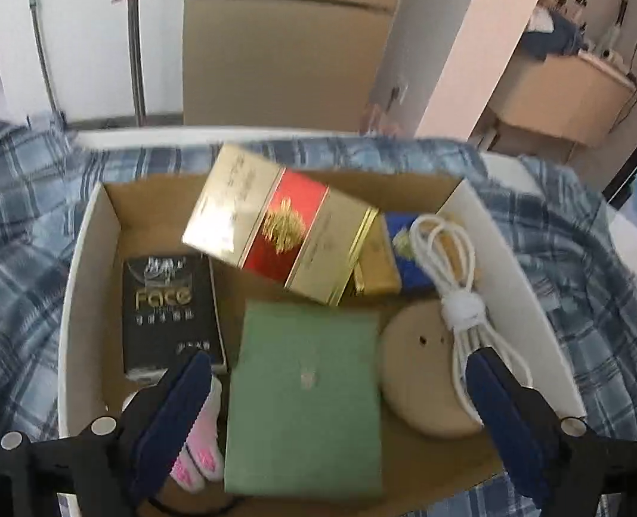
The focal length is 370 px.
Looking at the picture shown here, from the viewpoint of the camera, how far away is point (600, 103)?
1142mm

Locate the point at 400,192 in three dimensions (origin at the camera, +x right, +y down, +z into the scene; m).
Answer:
(0.056, -0.045, 0.244)

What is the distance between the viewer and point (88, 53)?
108.5cm

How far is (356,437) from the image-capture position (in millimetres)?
159

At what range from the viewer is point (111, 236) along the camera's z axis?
191 millimetres

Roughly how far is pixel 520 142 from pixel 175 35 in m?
1.915

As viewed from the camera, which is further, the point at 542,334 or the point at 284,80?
the point at 284,80

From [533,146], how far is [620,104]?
786mm

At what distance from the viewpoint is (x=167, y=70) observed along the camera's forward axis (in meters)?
1.251

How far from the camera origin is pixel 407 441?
0.545ft

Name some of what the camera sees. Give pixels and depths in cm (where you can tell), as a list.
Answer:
- flat green pouch (303, 402): 16.6 cm
- white cable (452, 289)
- red-gold carton (279, 230): 18.2 cm
- round beige disc (417, 367): 18.0 cm
- cardboard box (83, 302): 14.6 cm

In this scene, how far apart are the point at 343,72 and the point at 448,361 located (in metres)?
0.914

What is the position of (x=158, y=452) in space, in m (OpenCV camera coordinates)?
(-0.038, 0.045, 0.071)

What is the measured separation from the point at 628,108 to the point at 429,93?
1083mm

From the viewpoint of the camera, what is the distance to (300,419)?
0.160m

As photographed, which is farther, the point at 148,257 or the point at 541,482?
the point at 148,257

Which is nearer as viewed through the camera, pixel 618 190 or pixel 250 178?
pixel 250 178

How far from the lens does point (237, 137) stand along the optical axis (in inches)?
11.76
